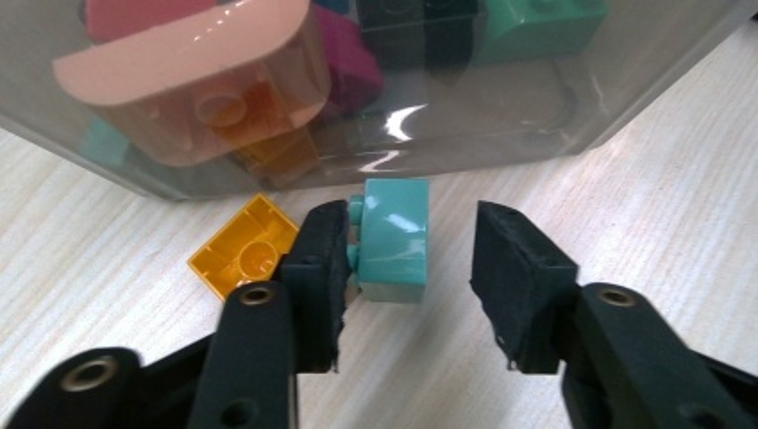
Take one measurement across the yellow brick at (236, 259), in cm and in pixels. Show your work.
True span ~ 3.2 cm
Edge pixels: (208, 287), (285, 214)
Apparent span = sqrt((285 - 208)**2 + (287 - 214)**2) = 106 px
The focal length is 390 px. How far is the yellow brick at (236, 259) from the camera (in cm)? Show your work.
Distance from the camera = focal length * true span / apparent span = 390 * 3.2 / 106 = 11.8 cm
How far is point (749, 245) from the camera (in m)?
0.132
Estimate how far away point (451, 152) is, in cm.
13.2
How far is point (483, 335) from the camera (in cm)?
12.8
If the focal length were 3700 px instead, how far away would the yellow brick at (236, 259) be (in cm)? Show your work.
Distance from the camera = focal length * true span / apparent span = 3700 * 3.2 / 106 = 111.7 cm
